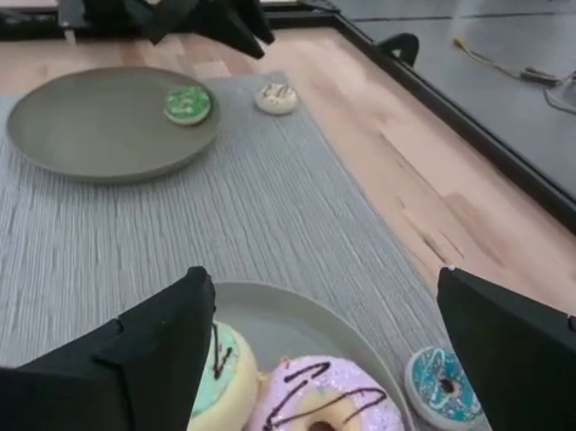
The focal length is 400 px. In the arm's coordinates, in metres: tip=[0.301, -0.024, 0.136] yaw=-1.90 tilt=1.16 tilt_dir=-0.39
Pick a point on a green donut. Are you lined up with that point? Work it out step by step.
Green donut: at (188, 105)
Spot straight below the gripper: (281, 423)
Gap right in the picture ≈ -0.101 m
Gap up in the picture ≈ 0.308 m
Picture right, in the arm's axes = (cos(yaw), sin(yaw)) = (cos(-1.90), sin(-1.90)) = (-0.323, -0.946)
Picture up, in the arm's axes = (-sin(yaw), cos(yaw)) = (0.946, -0.323)
Move = gap right · picture right + gap up · picture up = -0.101 · (-0.323, -0.946) + 0.308 · (0.946, -0.323) = (0.324, -0.004) m
Target = tip + move = (0.301, -0.024) + (0.324, -0.004) = (0.625, -0.028) m
Distance to move = √(0.324² + (-0.004)²) = 0.324 m
Lined up (within 0.02 m)? 0.324 ≥ 0.02, so no
